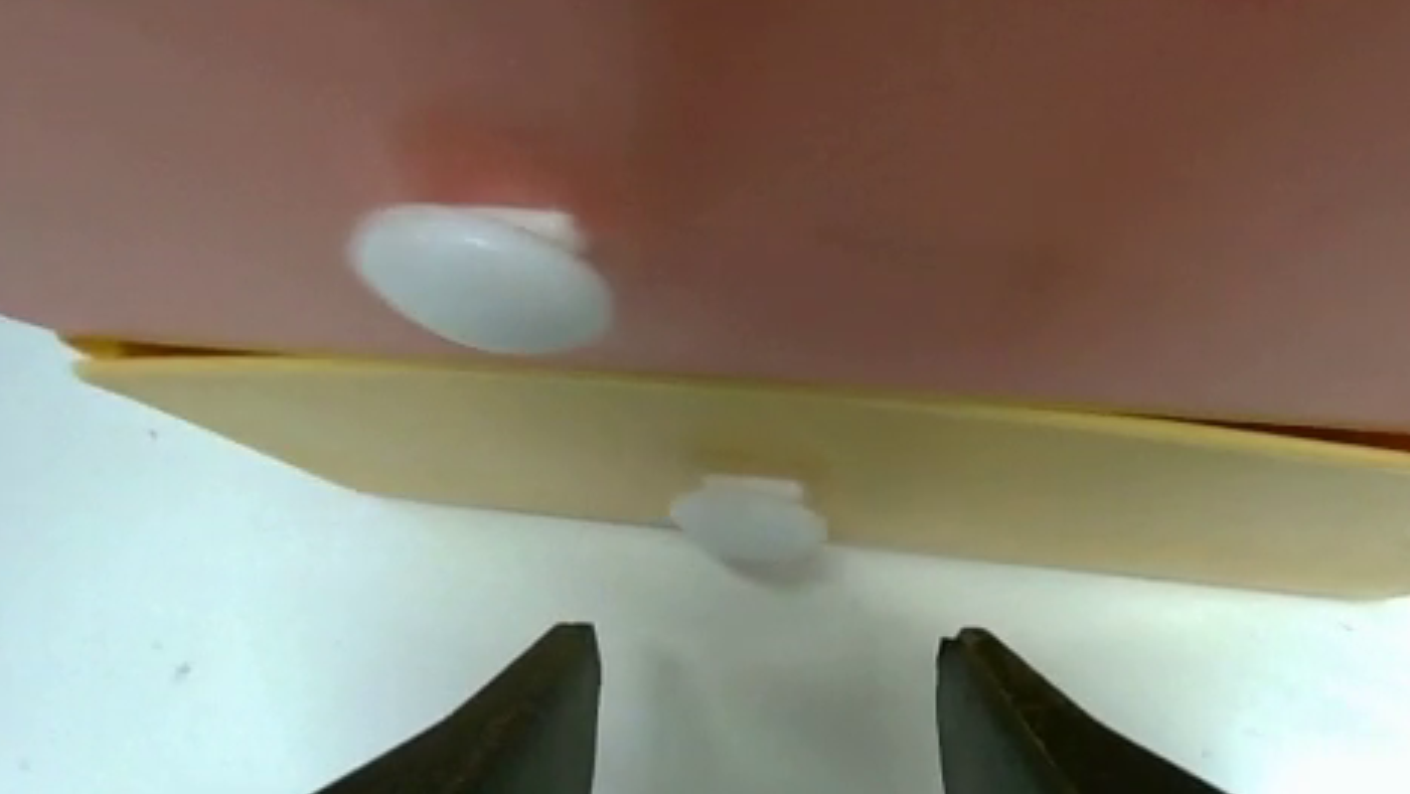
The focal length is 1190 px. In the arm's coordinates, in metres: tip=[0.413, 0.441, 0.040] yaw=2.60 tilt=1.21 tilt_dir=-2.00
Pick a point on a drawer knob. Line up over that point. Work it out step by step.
Drawer knob: pixel (496, 279)
Where the gripper would land: (851, 711)
Error right in the image ≈ -0.006 m
Error up in the image ≈ 0.020 m
Image right, in the arm's axes = (cos(yaw), sin(yaw)) = (cos(2.60), sin(2.60)) = (-0.857, 0.516)
Image up, in the arm's axes = (-sin(yaw), cos(yaw)) = (-0.516, -0.857)
Move = error right * image right + error up * image up = -0.006 * (-0.857, 0.516) + 0.020 * (-0.516, -0.857) = (-0.005, -0.020) m
Target = tip + move = (0.413, 0.441) + (-0.005, -0.020) = (0.408, 0.421) m
Length of the move = sqrt((-0.005)^2 + (-0.020)^2) = 0.021 m
Lined up before moving (within 0.02 m)? 0.021 >= 0.02, so no
